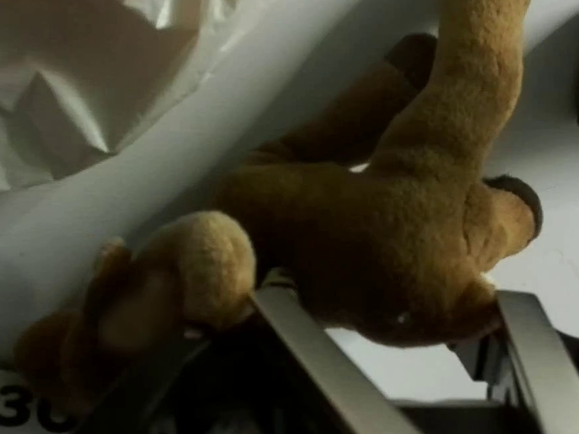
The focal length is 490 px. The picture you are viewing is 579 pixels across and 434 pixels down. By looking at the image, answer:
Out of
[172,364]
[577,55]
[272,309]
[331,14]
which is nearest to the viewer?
[172,364]

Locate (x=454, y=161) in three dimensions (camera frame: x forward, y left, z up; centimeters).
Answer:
(13.0, -4.3, 1.5)

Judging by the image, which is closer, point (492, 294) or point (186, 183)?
point (492, 294)

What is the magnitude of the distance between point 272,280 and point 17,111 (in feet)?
0.262

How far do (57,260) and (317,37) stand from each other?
0.124m

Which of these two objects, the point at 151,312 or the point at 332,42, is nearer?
the point at 151,312

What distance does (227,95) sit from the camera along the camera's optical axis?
0.546ft

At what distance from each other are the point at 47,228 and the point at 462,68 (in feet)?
0.484

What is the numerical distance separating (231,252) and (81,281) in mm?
102

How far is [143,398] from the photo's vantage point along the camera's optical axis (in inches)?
3.51

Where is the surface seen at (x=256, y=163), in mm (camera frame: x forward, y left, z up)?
(163, 11, 18)

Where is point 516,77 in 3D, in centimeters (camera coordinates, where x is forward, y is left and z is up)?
(13.7, -6.2, 3.8)

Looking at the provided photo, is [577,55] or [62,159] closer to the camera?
[62,159]

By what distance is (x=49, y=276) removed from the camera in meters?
0.185

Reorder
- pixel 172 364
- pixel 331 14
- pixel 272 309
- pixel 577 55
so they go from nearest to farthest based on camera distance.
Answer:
1. pixel 172 364
2. pixel 272 309
3. pixel 331 14
4. pixel 577 55

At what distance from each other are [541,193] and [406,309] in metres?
0.132

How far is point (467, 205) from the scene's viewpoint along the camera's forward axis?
13.0 cm

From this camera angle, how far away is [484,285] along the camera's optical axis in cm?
12.6

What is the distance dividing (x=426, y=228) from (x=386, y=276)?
16mm

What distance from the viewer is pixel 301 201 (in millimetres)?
136

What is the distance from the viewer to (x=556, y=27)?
18.2cm

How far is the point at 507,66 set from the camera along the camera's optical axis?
13.4cm

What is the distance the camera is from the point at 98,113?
0.419 feet
